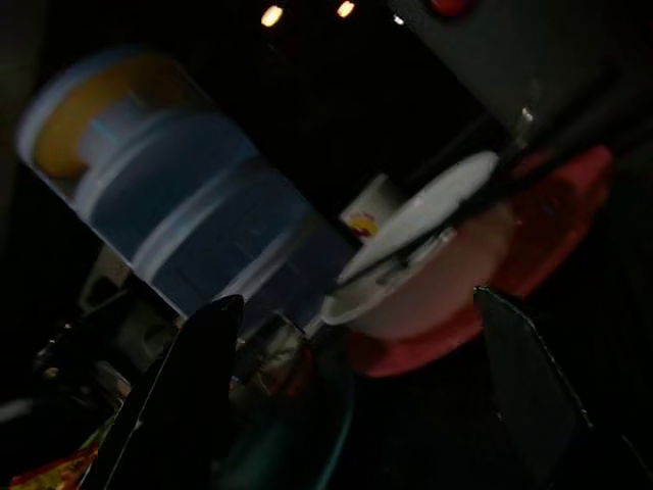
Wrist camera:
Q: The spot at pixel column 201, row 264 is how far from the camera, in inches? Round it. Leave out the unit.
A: 20
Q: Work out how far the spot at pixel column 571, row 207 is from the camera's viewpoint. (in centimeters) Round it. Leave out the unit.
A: 20
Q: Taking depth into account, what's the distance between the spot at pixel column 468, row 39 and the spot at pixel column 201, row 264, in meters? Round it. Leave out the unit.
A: 0.38
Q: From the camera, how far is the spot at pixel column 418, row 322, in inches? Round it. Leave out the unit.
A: 9
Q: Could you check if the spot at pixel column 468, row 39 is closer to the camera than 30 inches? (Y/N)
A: Y
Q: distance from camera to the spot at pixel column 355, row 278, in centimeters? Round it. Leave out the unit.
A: 32
